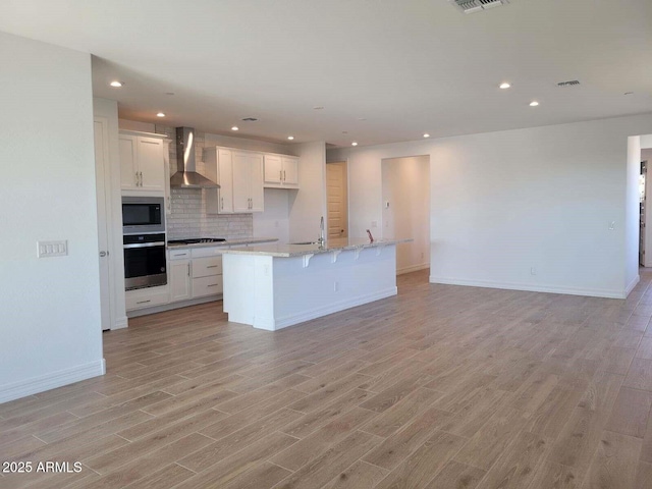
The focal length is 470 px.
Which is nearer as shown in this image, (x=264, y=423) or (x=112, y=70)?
(x=264, y=423)

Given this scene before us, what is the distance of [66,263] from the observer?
12.4ft

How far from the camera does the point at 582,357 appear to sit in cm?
434

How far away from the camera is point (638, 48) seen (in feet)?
12.6

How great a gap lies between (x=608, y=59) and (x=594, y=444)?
10.7 feet

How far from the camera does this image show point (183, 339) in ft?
16.8

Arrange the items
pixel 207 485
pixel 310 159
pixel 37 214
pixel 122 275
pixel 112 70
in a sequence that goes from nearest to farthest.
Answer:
pixel 207 485
pixel 37 214
pixel 112 70
pixel 122 275
pixel 310 159

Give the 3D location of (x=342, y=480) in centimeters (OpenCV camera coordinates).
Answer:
(9, 120, 239)

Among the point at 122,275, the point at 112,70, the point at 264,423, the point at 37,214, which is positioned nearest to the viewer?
the point at 264,423

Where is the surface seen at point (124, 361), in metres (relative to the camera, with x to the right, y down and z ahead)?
(-1.88, 1.09, 4.39)

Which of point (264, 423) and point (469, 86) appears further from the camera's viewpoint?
point (469, 86)

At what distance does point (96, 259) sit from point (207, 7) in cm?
226

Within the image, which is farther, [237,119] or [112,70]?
[237,119]

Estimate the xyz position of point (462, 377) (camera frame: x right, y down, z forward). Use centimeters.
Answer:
(111, 109, 385)

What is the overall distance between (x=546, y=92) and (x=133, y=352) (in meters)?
5.19

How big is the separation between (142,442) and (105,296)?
10.2ft

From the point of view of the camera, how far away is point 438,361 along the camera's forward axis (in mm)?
4273

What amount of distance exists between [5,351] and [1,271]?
596 millimetres

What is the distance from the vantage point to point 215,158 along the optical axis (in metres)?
7.52

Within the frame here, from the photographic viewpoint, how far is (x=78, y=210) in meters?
3.83

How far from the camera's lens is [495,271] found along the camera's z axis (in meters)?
8.14

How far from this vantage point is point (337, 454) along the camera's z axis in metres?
2.64

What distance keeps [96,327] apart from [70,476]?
175cm
